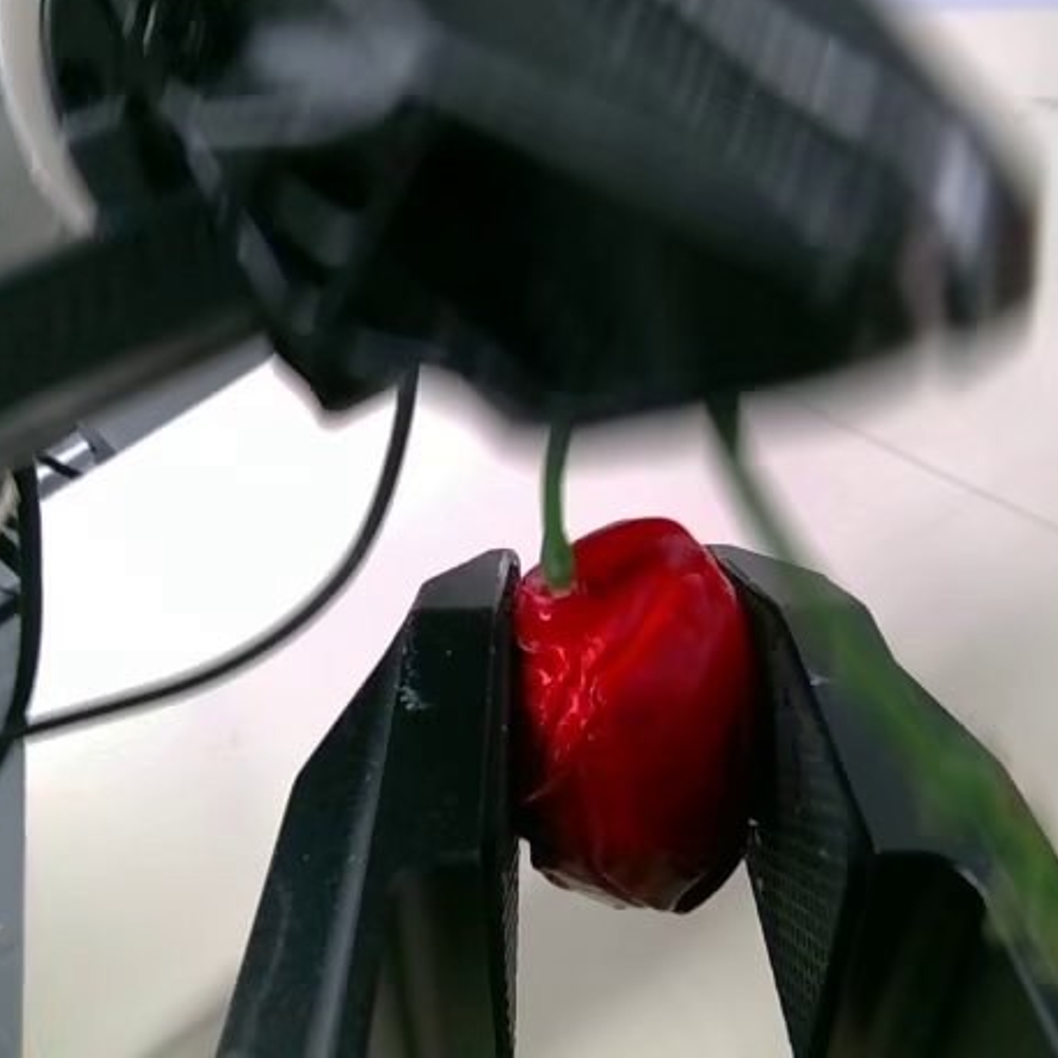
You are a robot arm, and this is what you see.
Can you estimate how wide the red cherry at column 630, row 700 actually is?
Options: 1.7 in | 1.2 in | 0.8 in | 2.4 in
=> 0.8 in
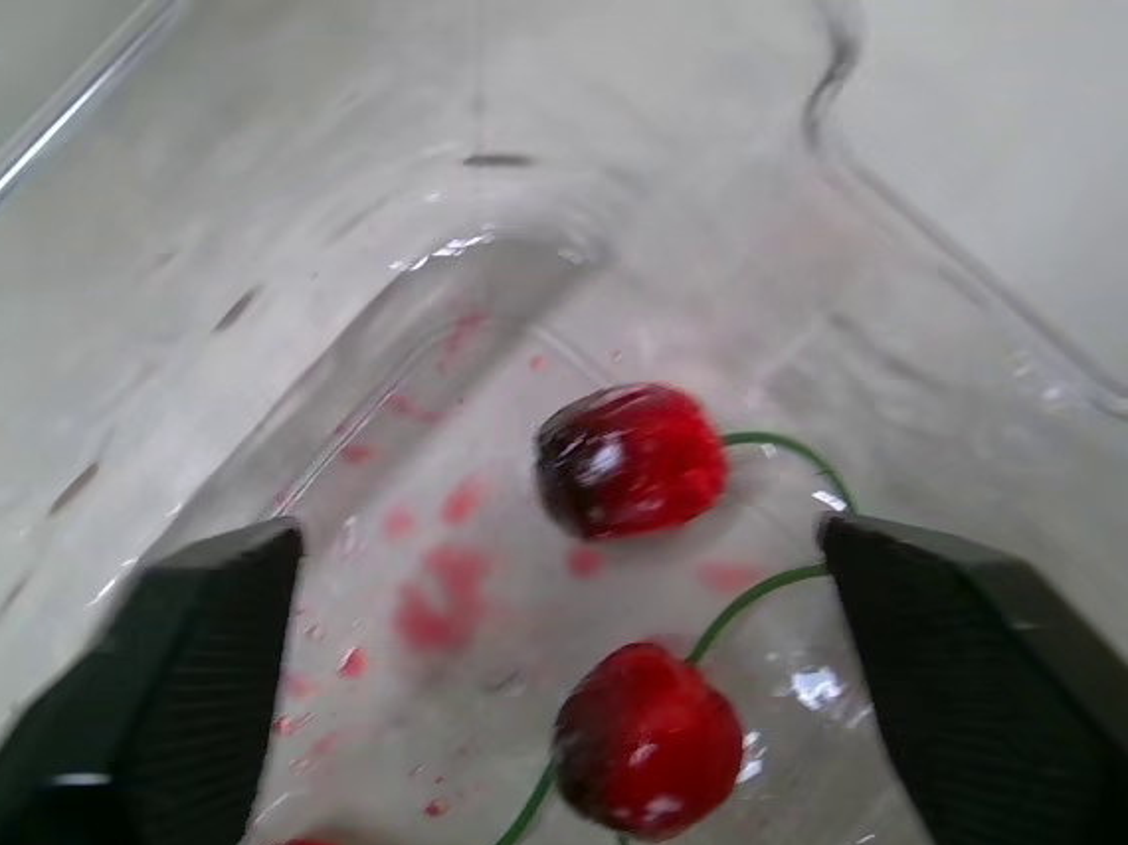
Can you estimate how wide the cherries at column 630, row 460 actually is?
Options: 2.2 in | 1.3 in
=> 1.3 in
